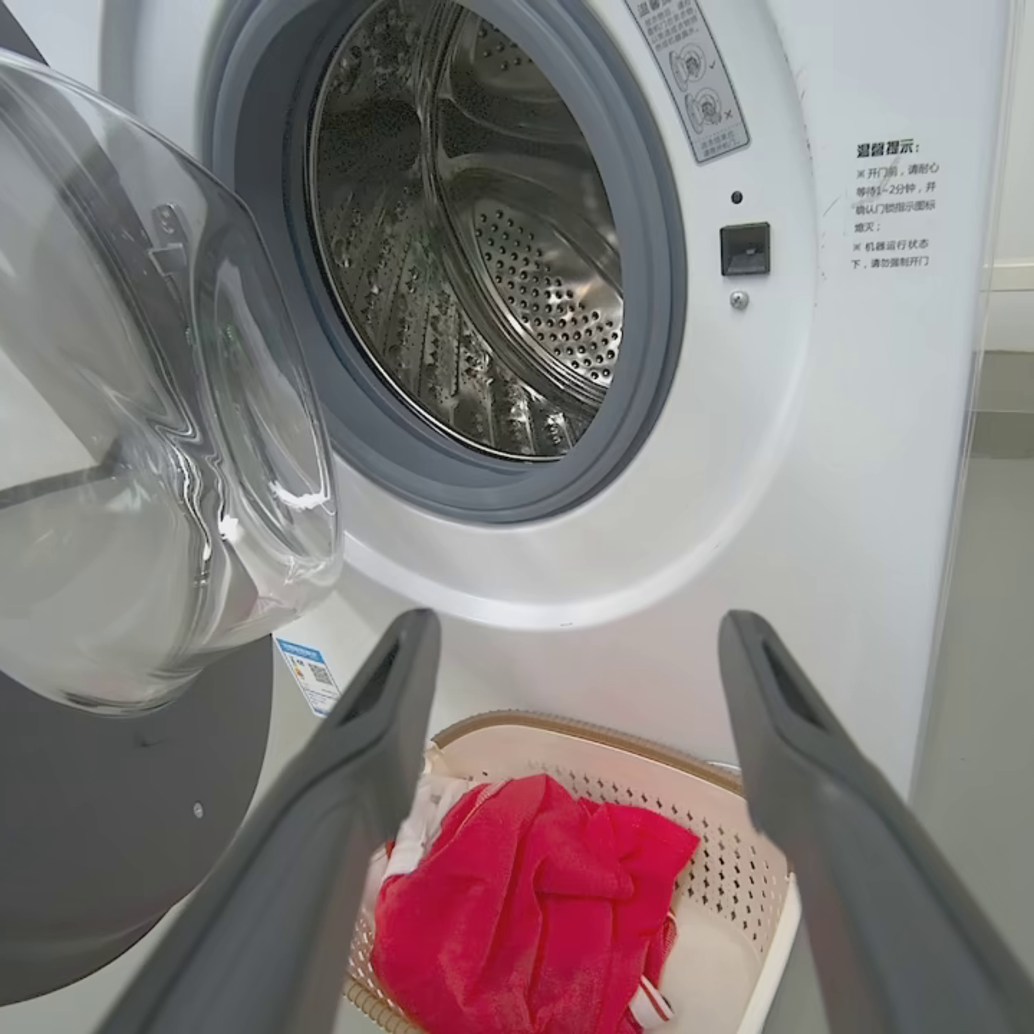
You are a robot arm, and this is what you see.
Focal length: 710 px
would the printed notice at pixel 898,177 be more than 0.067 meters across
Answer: nope
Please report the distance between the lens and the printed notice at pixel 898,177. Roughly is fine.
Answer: About 27 centimeters.
